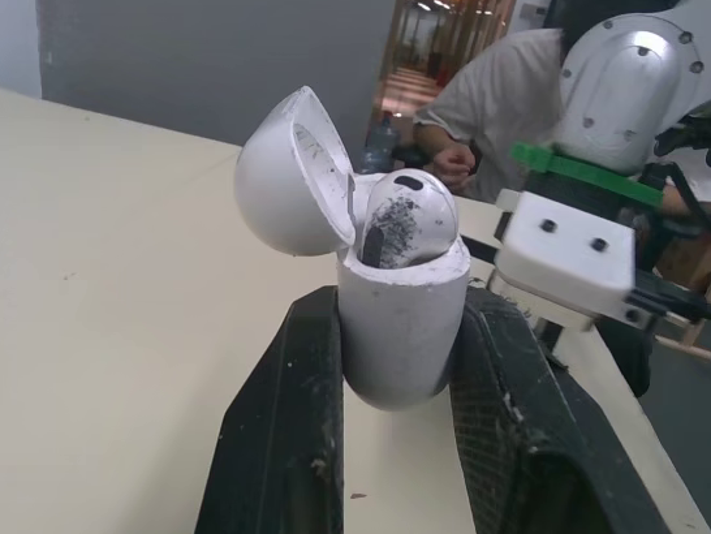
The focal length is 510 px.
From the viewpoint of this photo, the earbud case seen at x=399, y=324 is 73 mm away.
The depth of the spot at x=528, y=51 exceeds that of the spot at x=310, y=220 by 930 mm.
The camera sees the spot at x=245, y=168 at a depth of 68 mm.
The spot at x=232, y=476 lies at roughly 58 mm from the camera.
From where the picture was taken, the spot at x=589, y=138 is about 232 mm away.
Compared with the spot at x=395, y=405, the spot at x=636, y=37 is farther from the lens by 136 mm.
